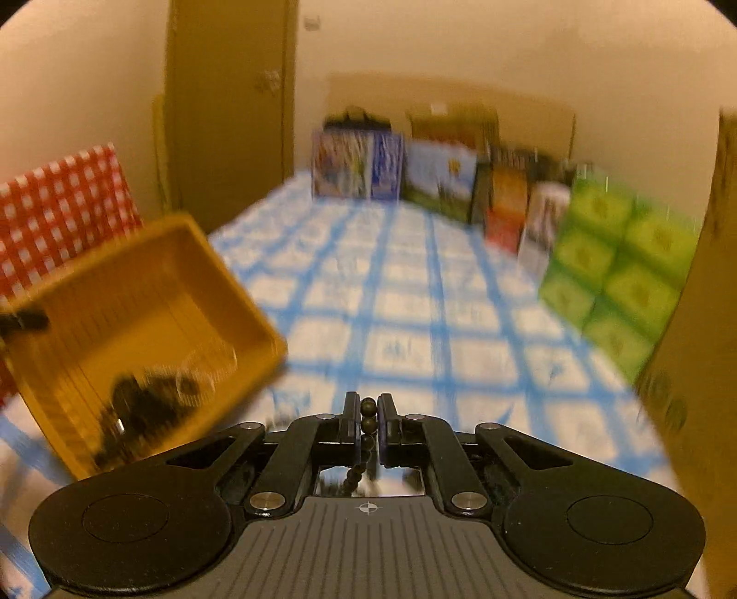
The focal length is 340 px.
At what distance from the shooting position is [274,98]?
5.363 ft

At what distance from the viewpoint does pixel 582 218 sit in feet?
1.545

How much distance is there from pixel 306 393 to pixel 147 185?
7.281 feet

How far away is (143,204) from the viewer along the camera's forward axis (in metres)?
1.817

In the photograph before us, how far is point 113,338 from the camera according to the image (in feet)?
1.020

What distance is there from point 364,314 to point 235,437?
42.6cm

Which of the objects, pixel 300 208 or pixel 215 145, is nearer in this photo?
pixel 300 208

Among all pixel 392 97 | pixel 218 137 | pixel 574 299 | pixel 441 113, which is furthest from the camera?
pixel 218 137

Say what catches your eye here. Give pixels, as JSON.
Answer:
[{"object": "dark bead necklace", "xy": [369, 416]}]

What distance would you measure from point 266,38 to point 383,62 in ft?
2.341

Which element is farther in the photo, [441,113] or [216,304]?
[441,113]

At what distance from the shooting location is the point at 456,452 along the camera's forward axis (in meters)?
0.075

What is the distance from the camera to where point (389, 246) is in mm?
728

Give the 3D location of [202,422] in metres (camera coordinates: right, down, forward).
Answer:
(-0.152, 0.096, 0.285)

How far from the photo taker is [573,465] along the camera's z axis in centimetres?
6.1

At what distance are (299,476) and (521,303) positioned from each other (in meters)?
0.574

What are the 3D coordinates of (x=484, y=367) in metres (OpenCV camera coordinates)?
(0.149, 0.062, 0.417)

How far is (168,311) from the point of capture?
0.373m
